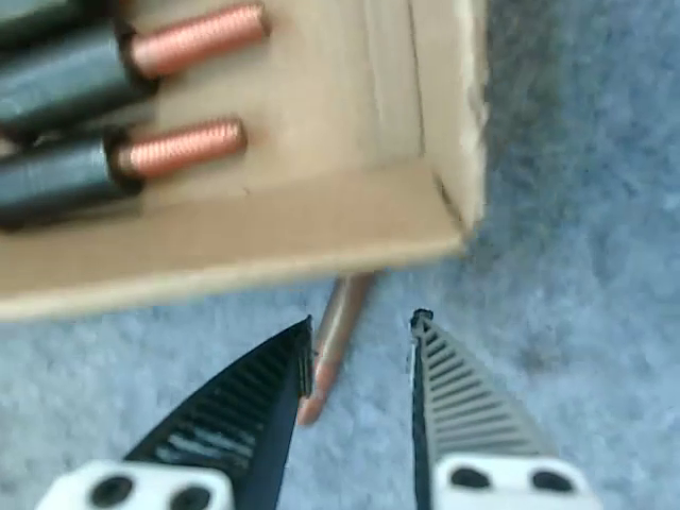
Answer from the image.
Which object lies further away from the lens, the cardboard box near column 267, row 239 or the bare copper bolt near column 337, row 338?

Between the cardboard box near column 267, row 239 and the bare copper bolt near column 337, row 338, the object deeper in the scene is the bare copper bolt.

Find the depth of the point at column 482, row 422. Roughly is fine.

Seen from the camera, the point at column 482, row 422 lies at a depth of 9 cm.

If you stretched a string from the bare copper bolt near column 337, row 338 straight to the cardboard box near column 267, row 239, how long would it be? Roughly is fine.

A string stretched from the bare copper bolt near column 337, row 338 to the cardboard box near column 267, row 239 would measure 6 cm.

In the actual world, the point at column 164, row 167 is how far from the point at column 482, row 422? Roughly is fine.

The direct distance between the point at column 164, row 167 and the point at column 482, row 422 works out to 9 cm.

From the camera, how far is the point at column 94, row 242? Roughly is fine.

The photo places the point at column 94, row 242 at a depth of 12 cm.

The point at column 676, row 328 farther than the point at column 213, row 56 by? Roughly is fine.

Compared with the point at column 213, row 56, the point at column 676, row 328 is farther from the lens by 3 cm.

